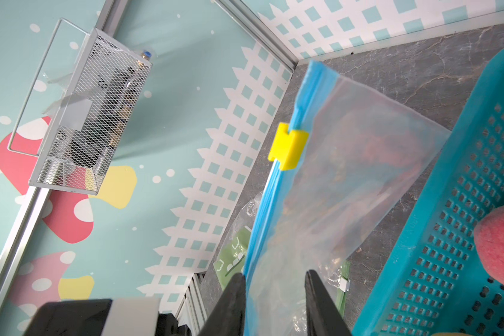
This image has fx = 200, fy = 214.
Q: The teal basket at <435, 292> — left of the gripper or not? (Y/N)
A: N.
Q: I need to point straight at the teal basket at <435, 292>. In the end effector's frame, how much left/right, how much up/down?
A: To center the teal basket at <435, 292> on the tool axis, the gripper moves 156 millimeters to the right and 95 millimeters down.
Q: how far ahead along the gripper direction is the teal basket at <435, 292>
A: Measured along the approach axis, the fingertips are short of the teal basket at <435, 292> by 67 millimeters.
